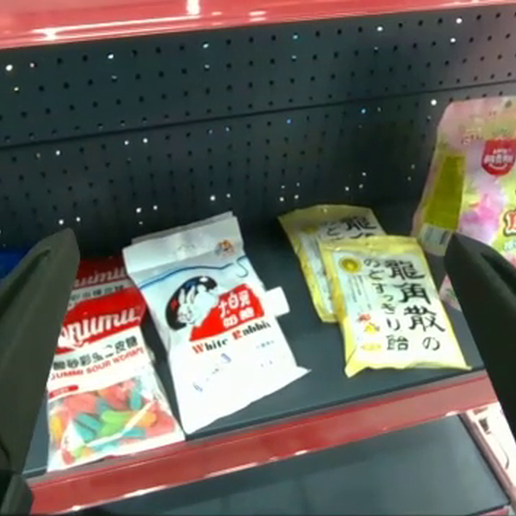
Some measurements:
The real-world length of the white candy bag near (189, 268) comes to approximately 21 centimetres.
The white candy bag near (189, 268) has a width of 13 centimetres.
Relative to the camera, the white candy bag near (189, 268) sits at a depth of 55 centimetres.
